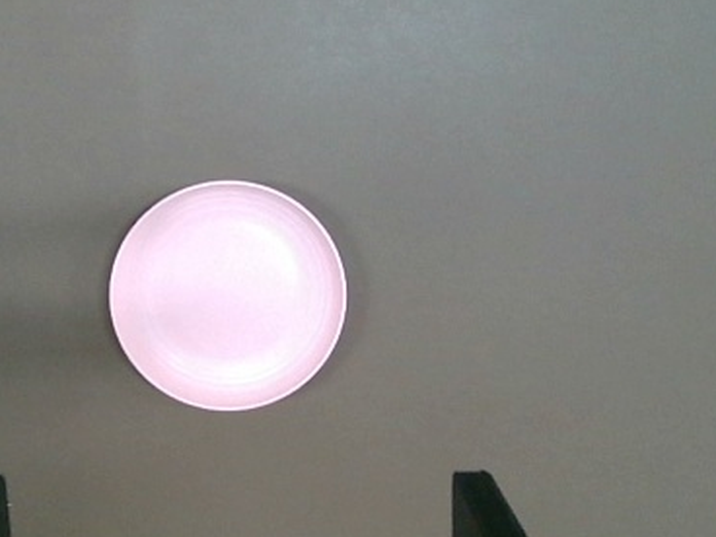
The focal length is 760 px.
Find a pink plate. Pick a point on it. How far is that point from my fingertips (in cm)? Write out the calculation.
Where the fingertips would meet: at (231, 487), depth ≈ 16.4 cm
Pink plate: at (226, 273), depth ≈ 64.0 cm
Forward = object depth - fingertip depth = 64.0 - 16.4 = 47.6 cm
Right of the fingertips ≈ -3.5 cm
Down from the fingertips ≈ -0.9 cm
Distance = √(forward² + right² + down²) = √(47.6² + (-3.5)² + (-0.9)²) = 47.7 cm
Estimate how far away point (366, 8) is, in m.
0.620
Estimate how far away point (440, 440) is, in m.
0.677
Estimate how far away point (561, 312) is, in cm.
66.3
